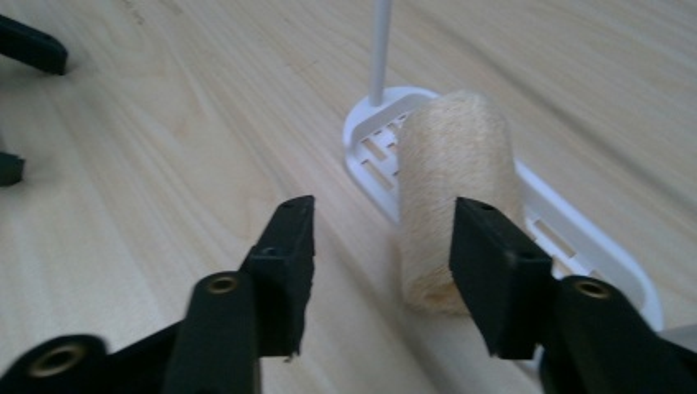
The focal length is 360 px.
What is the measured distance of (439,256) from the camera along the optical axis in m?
0.115

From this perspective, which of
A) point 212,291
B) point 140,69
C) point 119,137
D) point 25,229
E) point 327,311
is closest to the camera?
point 212,291

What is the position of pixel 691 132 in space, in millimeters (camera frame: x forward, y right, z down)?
(203, 196, -37)

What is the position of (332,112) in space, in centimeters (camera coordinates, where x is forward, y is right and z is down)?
(21.2, -0.9, -5.0)

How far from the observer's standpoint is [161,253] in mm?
172

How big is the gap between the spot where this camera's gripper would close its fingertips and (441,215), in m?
0.033

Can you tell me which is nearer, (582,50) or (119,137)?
(119,137)

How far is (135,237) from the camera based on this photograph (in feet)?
0.577

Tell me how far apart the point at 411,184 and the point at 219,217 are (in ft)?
0.320

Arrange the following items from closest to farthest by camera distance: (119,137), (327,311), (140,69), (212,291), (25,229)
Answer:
(212,291)
(327,311)
(25,229)
(119,137)
(140,69)

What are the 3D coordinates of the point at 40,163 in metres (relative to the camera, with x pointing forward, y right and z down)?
(0.198, -0.172, -0.019)

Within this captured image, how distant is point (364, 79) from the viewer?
224 millimetres

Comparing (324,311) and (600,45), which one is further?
(600,45)

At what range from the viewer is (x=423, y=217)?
0.140 metres

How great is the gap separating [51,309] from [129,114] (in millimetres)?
114

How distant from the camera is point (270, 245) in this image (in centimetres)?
7.5

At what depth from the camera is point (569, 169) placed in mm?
192

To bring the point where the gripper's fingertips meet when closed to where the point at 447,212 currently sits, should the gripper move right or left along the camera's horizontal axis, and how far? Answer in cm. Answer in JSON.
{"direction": "right", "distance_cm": 2.7}

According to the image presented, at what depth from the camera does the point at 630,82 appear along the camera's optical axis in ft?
0.726

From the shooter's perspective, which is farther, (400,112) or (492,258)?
(400,112)

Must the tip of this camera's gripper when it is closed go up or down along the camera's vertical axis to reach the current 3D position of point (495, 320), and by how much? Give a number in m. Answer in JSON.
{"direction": "down", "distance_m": 0.020}

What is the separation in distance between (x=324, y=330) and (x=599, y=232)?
12.9 centimetres

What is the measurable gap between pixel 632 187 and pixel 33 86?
35.9 cm

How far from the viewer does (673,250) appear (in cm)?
17.0

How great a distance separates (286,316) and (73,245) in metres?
0.160

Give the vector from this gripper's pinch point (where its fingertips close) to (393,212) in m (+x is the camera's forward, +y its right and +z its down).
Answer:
(0.064, 0.014, 0.001)
